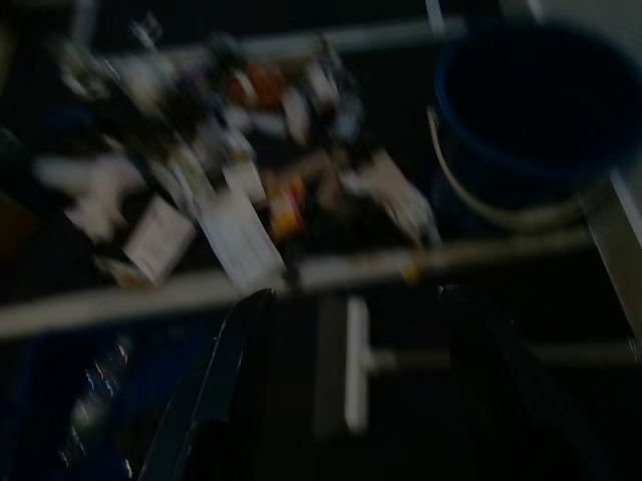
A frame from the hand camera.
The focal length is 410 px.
Operator: Guess how far point 149,46 is from the lens. Reply in plain English.
Robot: The depth of point 149,46 is 1106mm.
Operator: distance camera point 102,267
Reply in plain English.
Robot: The estimated depth of point 102,267 from the camera is 849mm.
Operator: checking depth order, point 86,39 or point 147,140 nearer the camera? Reply in plain English.
Robot: Between point 147,140 and point 86,39, the nearer to the camera turns out to be point 147,140.
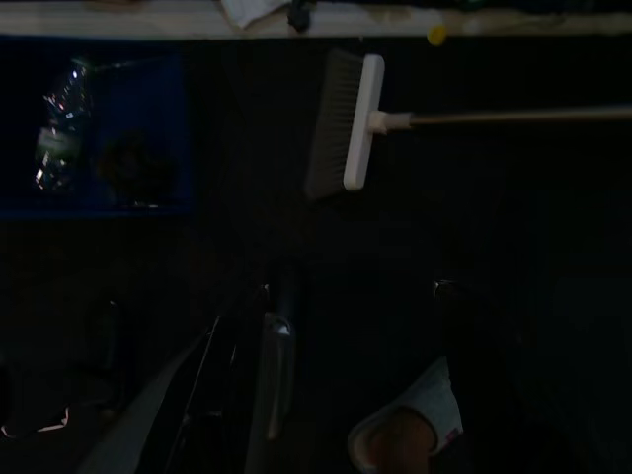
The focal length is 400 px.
Operator: Guess how far point 259,203 is from the lens. Reply in plain English.
Robot: The depth of point 259,203 is 713mm.
Operator: distance camera point 146,287
Reply in plain English.
Robot: The estimated depth of point 146,287 from the camera is 703mm.
Operator: checking depth order, point 113,174 or point 535,22 nearer the camera? Reply in plain English.
Robot: Between point 535,22 and point 113,174, the nearer to the camera turns out to be point 113,174.
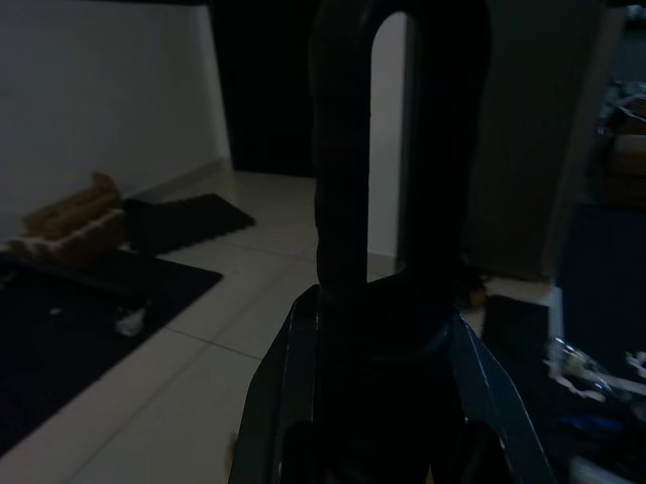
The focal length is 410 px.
Operator: Guess how far point 619,462 is from the lens. Reply in plain English.
Robot: The depth of point 619,462 is 834mm.
Operator: distance camera point 46,421
Reply in plain English.
Robot: The estimated depth of point 46,421 from the camera is 997mm.
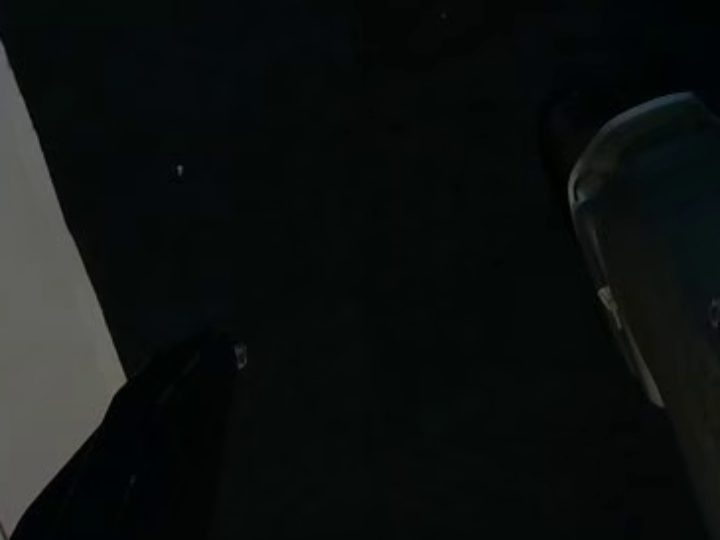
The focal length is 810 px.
Operator: Guess how far point 279,320 is from the lens. Reply in plain English.
Robot: The depth of point 279,320 is 656mm.
Operator: distance camera point 275,231
Reply in plain English.
Robot: The estimated depth of point 275,231 from the camera is 636mm.
